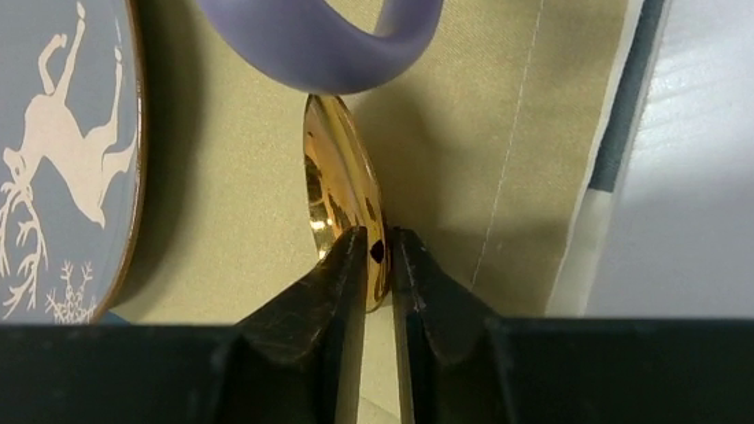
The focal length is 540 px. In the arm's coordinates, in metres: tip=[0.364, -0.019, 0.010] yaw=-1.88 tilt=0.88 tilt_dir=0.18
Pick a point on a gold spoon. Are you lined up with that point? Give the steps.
Gold spoon: pixel (342, 179)
Spot straight below the gripper: (384, 235)
Offset right in the picture ≈ -0.004 m
Offset up in the picture ≈ 0.018 m
Picture right, in the arm's axes = (cos(yaw), sin(yaw)) = (cos(-1.88), sin(-1.88)) = (-0.304, -0.953)
Picture up, in the arm's axes = (-sin(yaw), cos(yaw)) = (0.953, -0.304)
Move = offset right × picture right + offset up × picture up = -0.004 × (-0.304, -0.953) + 0.018 × (0.953, -0.304) = (0.018, -0.002) m
Goal = tip + move = (0.364, -0.019) + (0.018, -0.002) = (0.382, -0.021) m
Distance to move = √(0.018² + (-0.002)²) = 0.018 m
Lined up (within 0.02 m)? 0.018 < 0.02, so yes
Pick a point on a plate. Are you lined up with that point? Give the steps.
Plate: pixel (43, 76)
Spot straight below the gripper: (384, 235)
Offset right in the picture ≈ -0.162 m
Offset up in the picture ≈ 0.050 m
Picture right, in the arm's axes = (cos(yaw), sin(yaw)) = (cos(-1.88), sin(-1.88)) = (-0.304, -0.953)
Picture up, in the arm's axes = (-sin(yaw), cos(yaw)) = (0.953, -0.304)
Move = offset right × picture right + offset up × picture up = -0.162 × (-0.304, -0.953) + 0.050 × (0.953, -0.304) = (0.097, 0.139) m
Goal = tip + move = (0.364, -0.019) + (0.097, 0.139) = (0.461, 0.120) m
Distance to move = √(0.097² + 0.139²) = 0.169 m
Lined up (within 0.02 m)? 0.169 ≥ 0.02, so no
